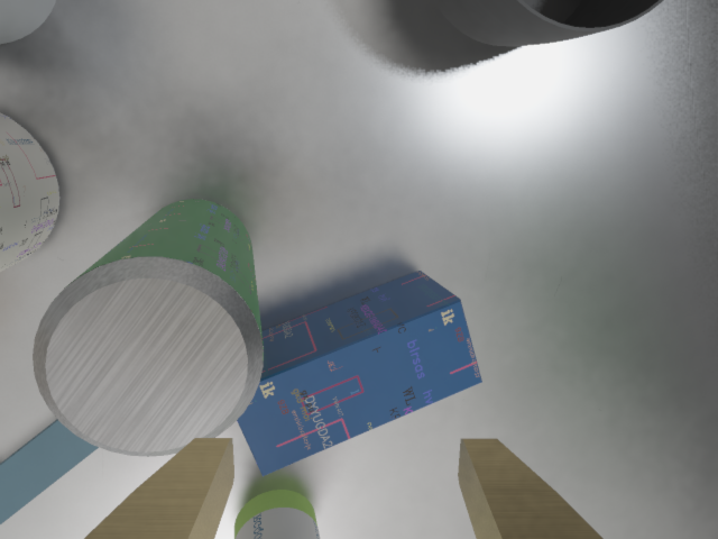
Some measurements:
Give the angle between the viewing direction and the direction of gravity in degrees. 20
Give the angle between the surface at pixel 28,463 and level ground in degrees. 0
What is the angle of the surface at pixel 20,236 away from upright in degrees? 0
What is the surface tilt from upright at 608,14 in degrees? 4
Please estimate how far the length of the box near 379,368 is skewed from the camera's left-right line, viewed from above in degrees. 18
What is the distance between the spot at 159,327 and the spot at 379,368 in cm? 12.4
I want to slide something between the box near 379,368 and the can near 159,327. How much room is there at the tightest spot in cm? 2.5
